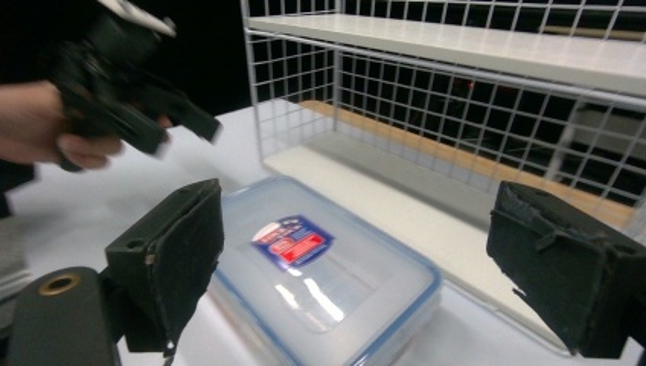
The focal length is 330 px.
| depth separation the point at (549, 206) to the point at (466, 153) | 0.436 m |
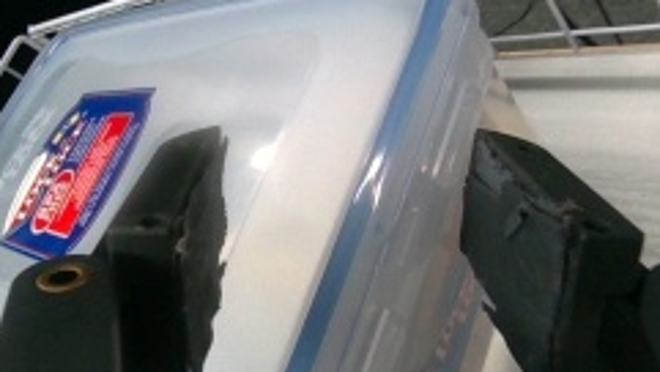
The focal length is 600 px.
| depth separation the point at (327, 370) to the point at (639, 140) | 0.257 m |
